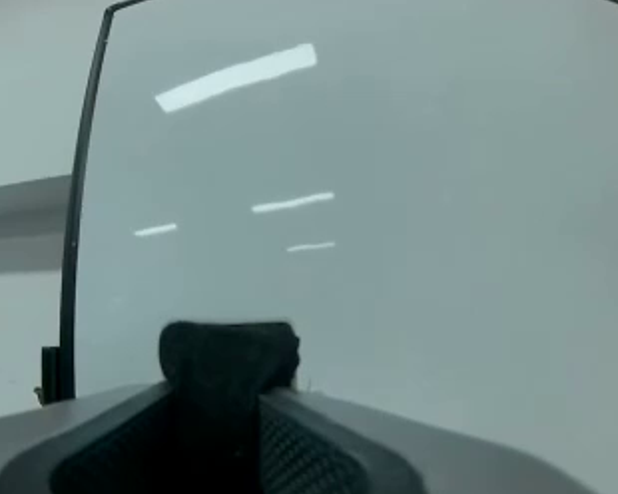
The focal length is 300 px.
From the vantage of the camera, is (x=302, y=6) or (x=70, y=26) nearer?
(x=302, y=6)

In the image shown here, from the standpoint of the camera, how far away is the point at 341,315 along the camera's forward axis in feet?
0.91

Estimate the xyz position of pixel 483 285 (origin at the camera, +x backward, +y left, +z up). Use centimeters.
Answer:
(-29.4, -17.2, -3.8)

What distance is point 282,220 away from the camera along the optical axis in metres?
0.30

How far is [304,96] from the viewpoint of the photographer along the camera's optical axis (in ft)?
1.10

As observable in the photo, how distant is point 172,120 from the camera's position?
31.8 centimetres

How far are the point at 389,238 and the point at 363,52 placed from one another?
9.64 inches

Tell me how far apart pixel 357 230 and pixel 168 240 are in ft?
0.62

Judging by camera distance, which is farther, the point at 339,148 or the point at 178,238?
the point at 339,148

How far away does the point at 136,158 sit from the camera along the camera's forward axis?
30.3 cm

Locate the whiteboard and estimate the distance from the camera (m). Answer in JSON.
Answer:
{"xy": [435, 226], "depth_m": 0.306}

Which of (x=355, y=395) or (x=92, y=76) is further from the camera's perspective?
(x=92, y=76)

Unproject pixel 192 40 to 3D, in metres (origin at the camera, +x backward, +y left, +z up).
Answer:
(-0.352, 0.149, 0.297)

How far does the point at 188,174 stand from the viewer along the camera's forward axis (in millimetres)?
302

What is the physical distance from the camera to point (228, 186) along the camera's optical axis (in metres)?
0.30

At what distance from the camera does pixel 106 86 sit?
0.33m

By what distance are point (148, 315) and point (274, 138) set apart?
23.1cm

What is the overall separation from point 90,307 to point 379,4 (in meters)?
0.56
